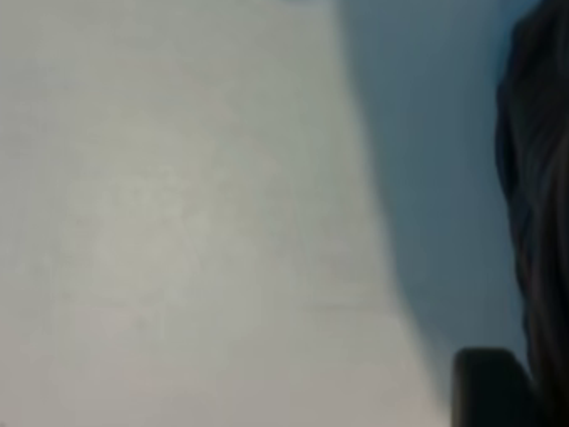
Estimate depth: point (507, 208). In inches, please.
The depth of point (507, 208) is 7.5 in.
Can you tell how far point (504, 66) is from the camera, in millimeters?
In this image, the depth of point (504, 66) is roughly 175 mm.
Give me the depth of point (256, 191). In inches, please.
In camera coordinates, point (256, 191) has a depth of 7.1 in.
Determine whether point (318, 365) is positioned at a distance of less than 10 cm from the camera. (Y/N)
N.
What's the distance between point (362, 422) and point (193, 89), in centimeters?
The segment joining point (362, 422) and point (193, 89) has a length of 10.2 cm.
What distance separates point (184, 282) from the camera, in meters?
The depth of point (184, 282) is 0.189 m.
